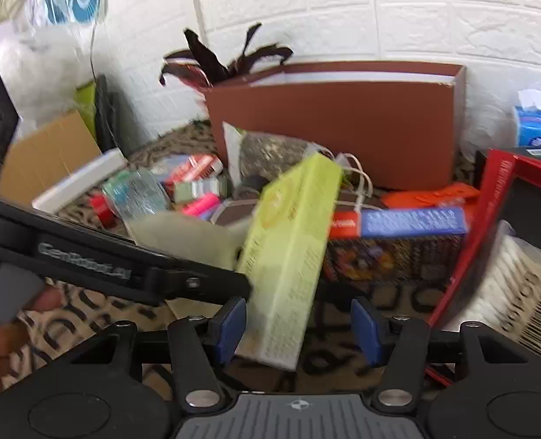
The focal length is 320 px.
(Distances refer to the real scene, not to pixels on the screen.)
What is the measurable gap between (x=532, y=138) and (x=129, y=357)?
0.374 meters

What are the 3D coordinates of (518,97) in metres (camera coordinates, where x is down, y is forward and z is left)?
(-0.159, 0.308, -0.312)

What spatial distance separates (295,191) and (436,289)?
11.7cm

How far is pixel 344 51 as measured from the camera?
42.4cm

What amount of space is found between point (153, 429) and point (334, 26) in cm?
49.2

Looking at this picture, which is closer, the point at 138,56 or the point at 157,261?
the point at 157,261

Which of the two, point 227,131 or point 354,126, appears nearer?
point 354,126

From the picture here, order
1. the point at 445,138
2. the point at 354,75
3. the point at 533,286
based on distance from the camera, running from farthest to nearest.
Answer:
the point at 354,75 > the point at 445,138 > the point at 533,286

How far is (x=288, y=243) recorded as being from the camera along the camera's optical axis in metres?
0.149

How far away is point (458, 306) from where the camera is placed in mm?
140

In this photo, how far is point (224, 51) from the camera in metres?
0.541

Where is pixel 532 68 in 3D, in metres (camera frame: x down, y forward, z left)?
(-0.192, 0.277, -0.319)

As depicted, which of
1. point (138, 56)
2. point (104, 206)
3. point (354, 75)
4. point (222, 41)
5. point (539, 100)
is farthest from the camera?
point (138, 56)

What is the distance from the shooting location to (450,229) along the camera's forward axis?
16.0 centimetres

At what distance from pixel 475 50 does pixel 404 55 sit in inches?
3.96

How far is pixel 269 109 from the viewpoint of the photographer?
0.326 metres

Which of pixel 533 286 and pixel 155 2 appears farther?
pixel 155 2

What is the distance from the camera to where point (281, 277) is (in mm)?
143

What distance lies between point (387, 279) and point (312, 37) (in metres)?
0.393

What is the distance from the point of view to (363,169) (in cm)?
30.1

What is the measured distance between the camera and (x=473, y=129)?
0.371m

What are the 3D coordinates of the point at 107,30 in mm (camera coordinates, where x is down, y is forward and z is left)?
(-499, 690, 446)

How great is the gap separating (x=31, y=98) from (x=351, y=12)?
0.714 meters
